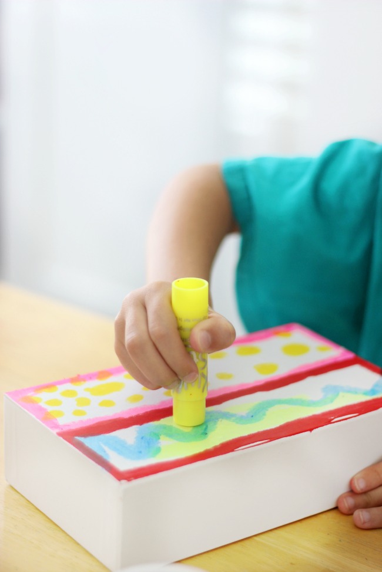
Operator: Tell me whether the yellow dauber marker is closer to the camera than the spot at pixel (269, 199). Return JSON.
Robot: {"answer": true}
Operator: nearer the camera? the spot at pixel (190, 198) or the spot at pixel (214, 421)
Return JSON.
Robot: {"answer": "spot at pixel (214, 421)"}
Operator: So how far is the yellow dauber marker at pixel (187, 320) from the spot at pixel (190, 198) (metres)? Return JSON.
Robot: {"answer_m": 0.42}
